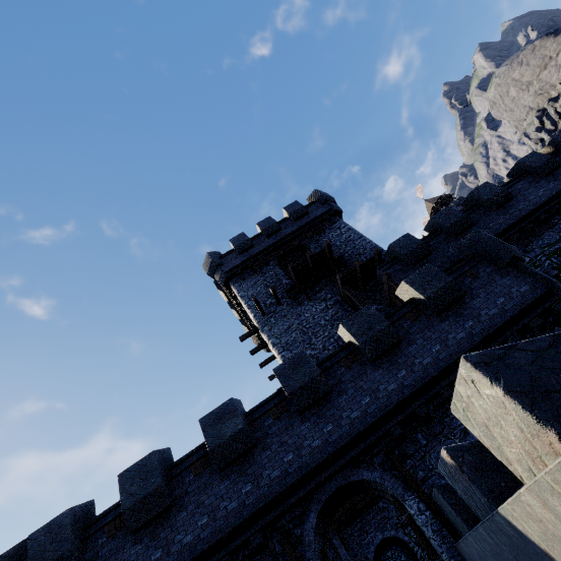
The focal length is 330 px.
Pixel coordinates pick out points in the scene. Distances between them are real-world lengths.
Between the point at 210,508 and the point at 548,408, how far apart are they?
33.1ft

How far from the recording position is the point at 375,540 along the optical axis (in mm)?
21671

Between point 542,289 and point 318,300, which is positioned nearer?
point 542,289

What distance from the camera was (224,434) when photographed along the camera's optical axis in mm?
10430

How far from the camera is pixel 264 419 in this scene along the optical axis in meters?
10.9

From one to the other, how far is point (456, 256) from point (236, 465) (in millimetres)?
14145

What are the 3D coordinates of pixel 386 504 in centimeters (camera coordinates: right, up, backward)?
(783, -1644, -2289)

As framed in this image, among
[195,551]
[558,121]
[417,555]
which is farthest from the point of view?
[558,121]

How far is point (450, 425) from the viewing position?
9439 mm

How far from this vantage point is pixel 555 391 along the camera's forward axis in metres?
2.52

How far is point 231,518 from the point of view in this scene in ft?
30.2

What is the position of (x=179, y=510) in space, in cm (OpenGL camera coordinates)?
(-305, -701, -980)

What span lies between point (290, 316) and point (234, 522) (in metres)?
12.1

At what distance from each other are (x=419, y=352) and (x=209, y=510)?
8213 millimetres

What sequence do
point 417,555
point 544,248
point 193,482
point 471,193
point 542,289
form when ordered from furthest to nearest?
point 417,555 > point 471,193 > point 544,248 > point 542,289 > point 193,482

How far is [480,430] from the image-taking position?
11.2ft

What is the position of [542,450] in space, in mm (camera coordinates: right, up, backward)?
(2206, -1434, -2580)

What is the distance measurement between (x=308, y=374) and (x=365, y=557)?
63.9 ft

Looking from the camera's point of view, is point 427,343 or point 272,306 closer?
point 427,343

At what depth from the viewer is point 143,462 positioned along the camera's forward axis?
10643mm

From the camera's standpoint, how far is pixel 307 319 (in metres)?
19.5

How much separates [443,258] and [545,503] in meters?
15.8

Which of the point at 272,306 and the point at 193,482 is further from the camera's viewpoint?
the point at 272,306
